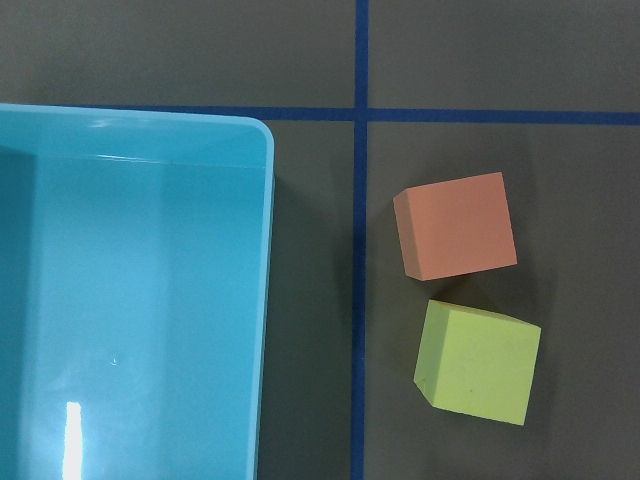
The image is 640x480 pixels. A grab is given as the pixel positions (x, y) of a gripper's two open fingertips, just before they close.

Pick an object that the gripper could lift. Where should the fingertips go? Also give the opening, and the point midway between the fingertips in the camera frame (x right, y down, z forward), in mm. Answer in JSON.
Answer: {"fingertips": [[462, 415], [478, 296]], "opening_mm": 85, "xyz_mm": [107, 81, 330]}

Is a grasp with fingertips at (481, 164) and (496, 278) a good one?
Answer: Yes

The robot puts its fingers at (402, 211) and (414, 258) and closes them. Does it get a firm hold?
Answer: No

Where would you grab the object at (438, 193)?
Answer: [[438, 172], [466, 281]]

